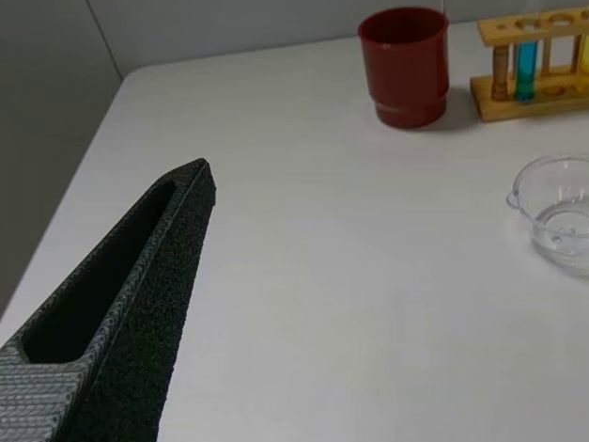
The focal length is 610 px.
1. Does the camera see the surface at (x=575, y=223) at a greater distance than the surface at (x=89, y=328)?
Yes
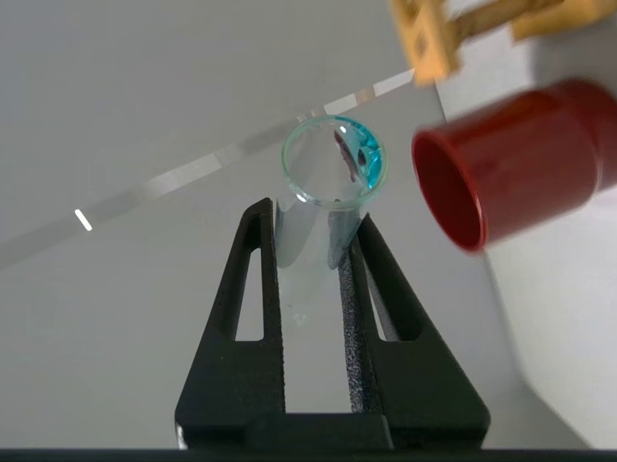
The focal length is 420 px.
2. Does the camera see the surface at (x=112, y=438) at a greater distance than the surface at (x=429, y=135)?
Yes
